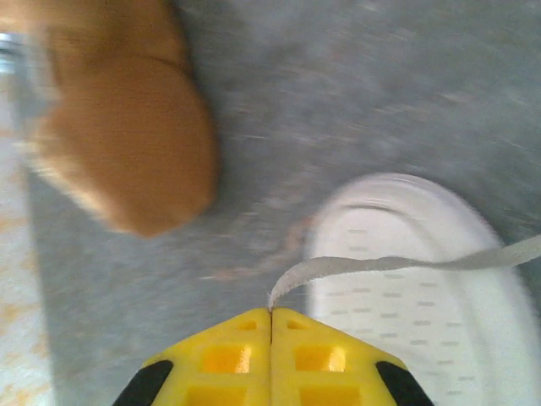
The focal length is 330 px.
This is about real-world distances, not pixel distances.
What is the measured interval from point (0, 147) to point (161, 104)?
18.94 inches

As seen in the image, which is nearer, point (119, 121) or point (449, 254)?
point (449, 254)

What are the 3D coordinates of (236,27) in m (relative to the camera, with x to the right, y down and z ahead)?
(-0.026, -0.121, 0.231)

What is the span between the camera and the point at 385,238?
0.137 m

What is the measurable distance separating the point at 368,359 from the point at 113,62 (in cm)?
20.3

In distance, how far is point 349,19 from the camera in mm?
186

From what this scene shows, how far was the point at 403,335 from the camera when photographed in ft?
0.425

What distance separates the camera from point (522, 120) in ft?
0.482

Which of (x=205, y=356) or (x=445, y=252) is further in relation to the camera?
(x=445, y=252)

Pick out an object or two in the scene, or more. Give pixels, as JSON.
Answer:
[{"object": "lace", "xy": [380, 266]}]

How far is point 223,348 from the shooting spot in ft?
0.236

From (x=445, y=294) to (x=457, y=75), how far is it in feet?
0.343

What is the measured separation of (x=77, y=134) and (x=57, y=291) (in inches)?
14.30

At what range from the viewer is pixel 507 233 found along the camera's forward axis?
0.155 meters

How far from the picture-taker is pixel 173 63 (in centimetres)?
22.6

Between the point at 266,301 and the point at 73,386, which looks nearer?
the point at 266,301

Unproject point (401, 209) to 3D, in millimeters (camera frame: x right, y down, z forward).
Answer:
(53, 4, 136)

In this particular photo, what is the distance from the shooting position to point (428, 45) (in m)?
0.165
